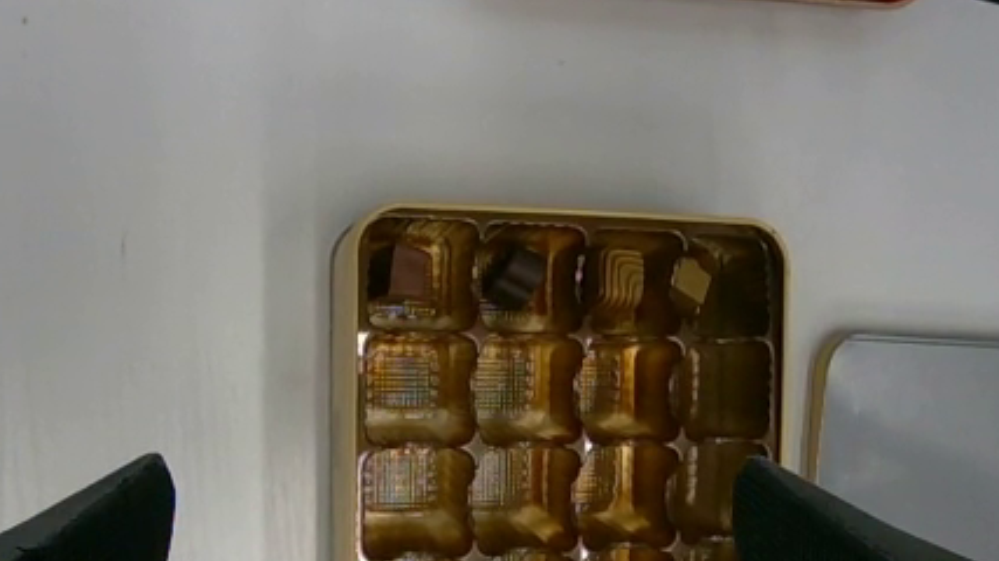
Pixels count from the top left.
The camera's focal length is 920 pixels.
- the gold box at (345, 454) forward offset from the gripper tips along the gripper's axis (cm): 12
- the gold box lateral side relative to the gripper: left
